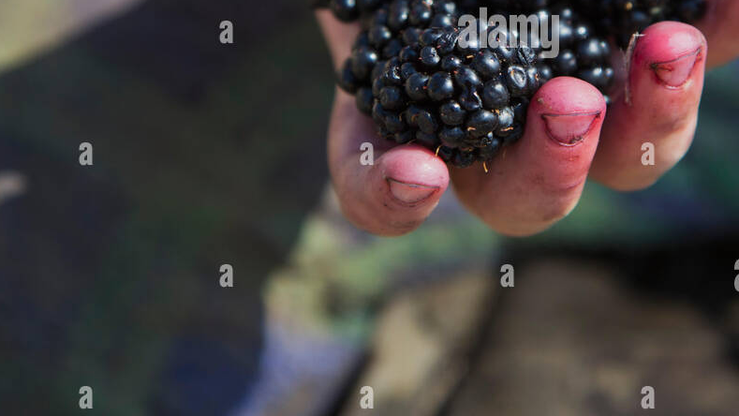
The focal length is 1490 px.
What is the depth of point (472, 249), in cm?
27.1
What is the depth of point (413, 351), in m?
0.261
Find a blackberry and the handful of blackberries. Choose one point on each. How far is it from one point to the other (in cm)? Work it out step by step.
Blackberry: at (452, 92), depth ≈ 19.4 cm
Handful of blackberries: at (489, 6), depth ≈ 21.2 cm
Difference in the image plane ≈ 1.3 cm
Depth difference = 21.2 - 19.4 = 1.8 cm
Distance = √(difference in the image plane² + depth difference²) = √(1.3² + 1.8²) = 2.2 cm
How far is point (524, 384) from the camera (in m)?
0.259
